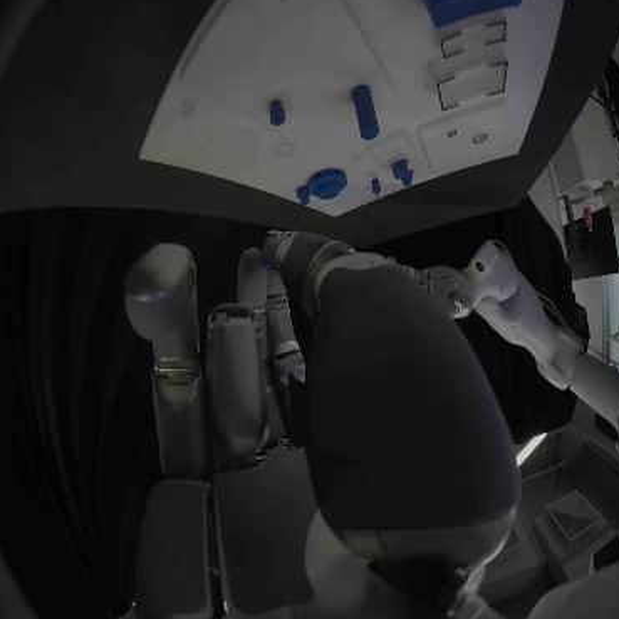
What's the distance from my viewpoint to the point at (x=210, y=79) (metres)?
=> 0.118 m
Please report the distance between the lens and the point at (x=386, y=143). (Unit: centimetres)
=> 24.2 cm
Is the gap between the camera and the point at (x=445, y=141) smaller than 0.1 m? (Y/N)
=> N
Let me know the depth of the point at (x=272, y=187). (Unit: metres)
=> 0.310 m
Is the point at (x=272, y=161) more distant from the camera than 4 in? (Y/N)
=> Y
